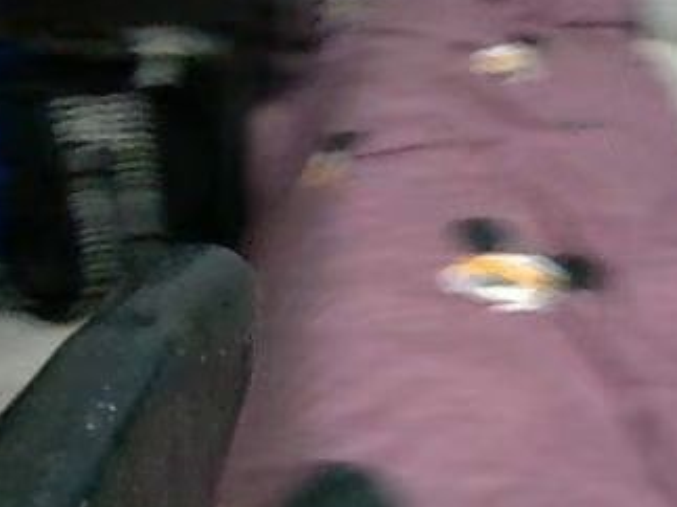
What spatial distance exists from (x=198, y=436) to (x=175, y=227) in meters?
1.144

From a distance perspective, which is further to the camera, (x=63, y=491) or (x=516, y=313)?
(x=516, y=313)

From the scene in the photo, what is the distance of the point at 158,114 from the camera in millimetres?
1131

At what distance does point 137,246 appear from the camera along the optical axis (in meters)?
1.200

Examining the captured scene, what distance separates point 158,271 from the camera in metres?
0.091

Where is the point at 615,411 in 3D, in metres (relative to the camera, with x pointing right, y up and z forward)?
(0.199, -0.115, 0.584)

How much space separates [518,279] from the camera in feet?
2.356

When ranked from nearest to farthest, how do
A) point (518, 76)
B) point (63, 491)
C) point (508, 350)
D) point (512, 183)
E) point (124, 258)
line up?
point (63, 491), point (508, 350), point (512, 183), point (518, 76), point (124, 258)

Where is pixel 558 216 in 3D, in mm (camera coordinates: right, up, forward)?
(213, 36, 796)

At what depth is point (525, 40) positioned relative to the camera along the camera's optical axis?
111.9cm

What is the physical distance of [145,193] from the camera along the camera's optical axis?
1.174 metres

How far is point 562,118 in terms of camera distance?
0.945m

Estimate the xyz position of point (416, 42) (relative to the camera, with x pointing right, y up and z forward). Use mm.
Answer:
(100, 271, 1077)

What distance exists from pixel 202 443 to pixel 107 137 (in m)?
1.092

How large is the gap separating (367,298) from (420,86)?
0.373 metres

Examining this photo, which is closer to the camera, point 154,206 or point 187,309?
point 187,309

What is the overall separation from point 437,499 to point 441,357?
0.441ft

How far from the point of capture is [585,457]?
54.3cm

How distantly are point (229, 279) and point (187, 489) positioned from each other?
2.3 centimetres

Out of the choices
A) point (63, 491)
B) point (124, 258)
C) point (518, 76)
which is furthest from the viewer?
point (124, 258)

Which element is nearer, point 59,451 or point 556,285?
point 59,451

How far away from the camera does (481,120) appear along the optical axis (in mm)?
929

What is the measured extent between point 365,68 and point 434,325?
47.4 cm
